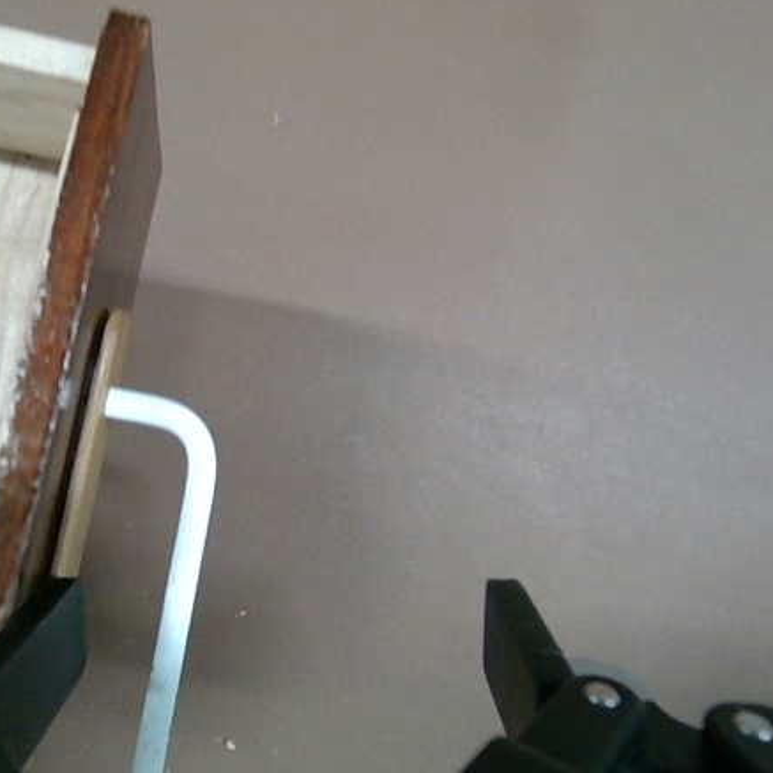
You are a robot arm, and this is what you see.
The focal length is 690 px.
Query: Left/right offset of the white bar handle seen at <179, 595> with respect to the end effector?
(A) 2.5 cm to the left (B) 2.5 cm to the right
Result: A
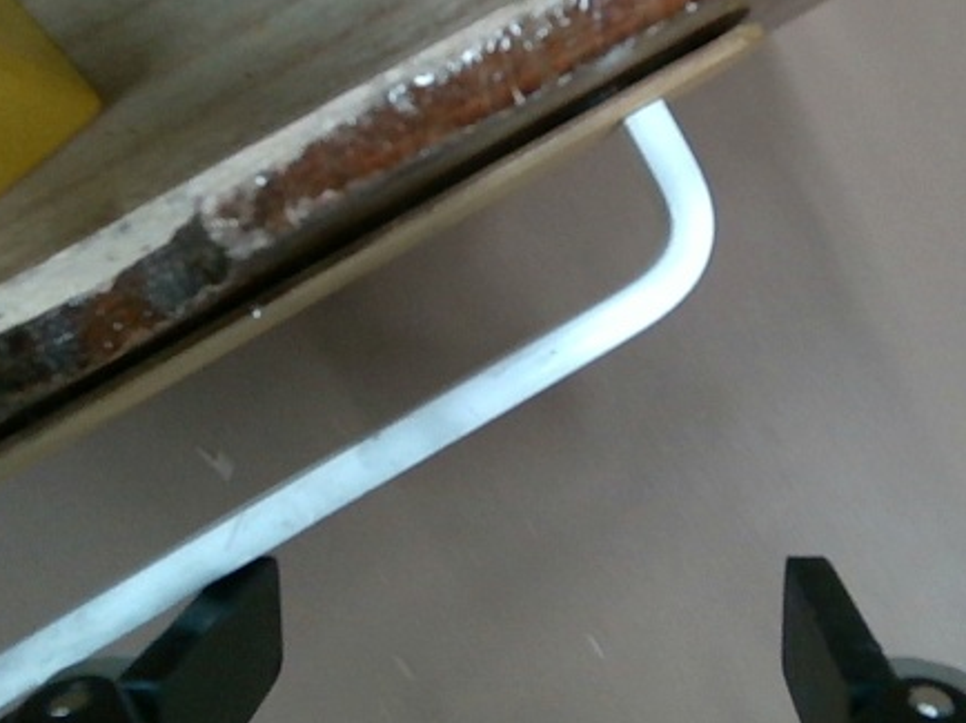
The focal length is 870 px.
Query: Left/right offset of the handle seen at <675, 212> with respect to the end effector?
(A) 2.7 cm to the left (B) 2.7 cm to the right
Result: B
